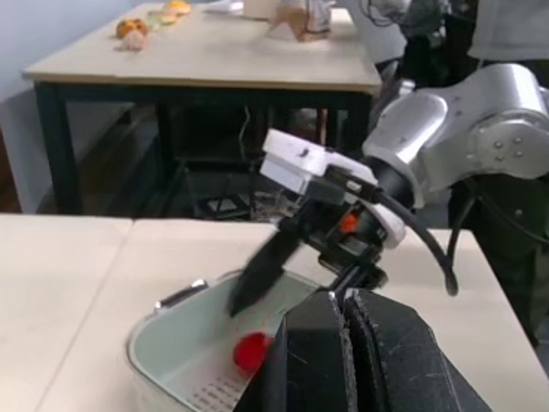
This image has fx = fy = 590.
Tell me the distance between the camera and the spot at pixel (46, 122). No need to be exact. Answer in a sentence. Looking through the camera, the spot at pixel (46, 122) is about 1229 millimeters away.
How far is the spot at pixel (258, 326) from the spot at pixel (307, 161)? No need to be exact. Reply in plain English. Straight-line distance, the spot at pixel (258, 326) to the spot at pixel (307, 161): 150 millimeters.
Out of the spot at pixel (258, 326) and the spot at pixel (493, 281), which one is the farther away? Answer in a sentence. Of the spot at pixel (258, 326) and the spot at pixel (493, 281), the one farther from the camera is the spot at pixel (493, 281).
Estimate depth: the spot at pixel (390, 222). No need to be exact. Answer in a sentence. Along the camera's viewing axis, the spot at pixel (390, 222) is 370 millimeters out.
